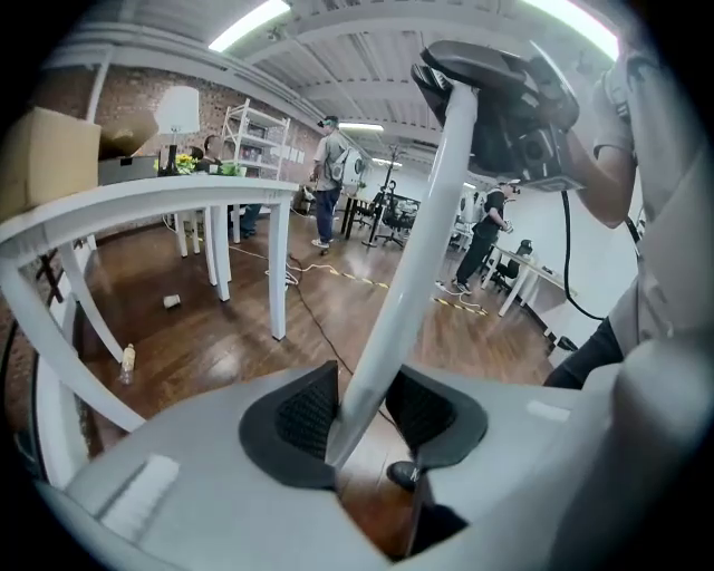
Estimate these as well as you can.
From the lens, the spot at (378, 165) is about 5.0 m away.
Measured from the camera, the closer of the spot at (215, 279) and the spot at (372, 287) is the spot at (215, 279).
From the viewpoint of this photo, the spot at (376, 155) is 5.0 m away.
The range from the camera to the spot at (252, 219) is 2.0 m.
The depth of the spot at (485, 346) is 1.2 m.
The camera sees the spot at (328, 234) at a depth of 2.3 m.
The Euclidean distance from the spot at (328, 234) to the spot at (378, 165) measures 4.3 m.
